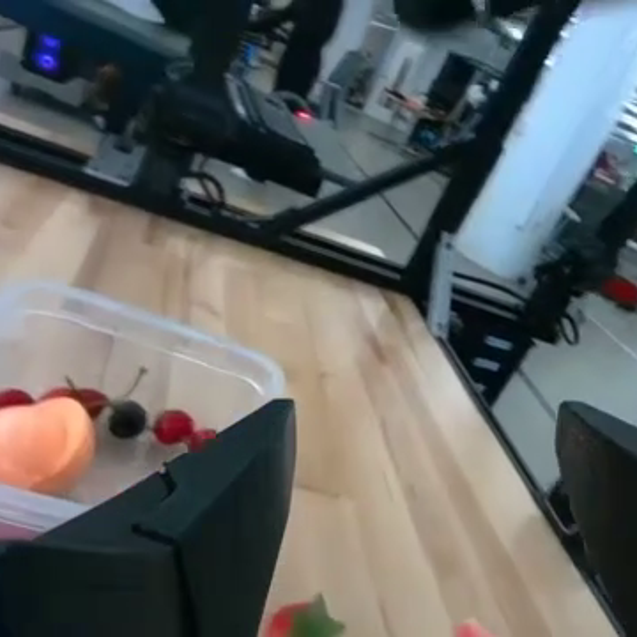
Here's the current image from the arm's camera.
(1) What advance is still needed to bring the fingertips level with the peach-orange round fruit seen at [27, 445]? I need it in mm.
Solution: 130
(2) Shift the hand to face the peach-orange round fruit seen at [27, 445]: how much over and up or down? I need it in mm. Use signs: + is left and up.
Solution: 172, -87
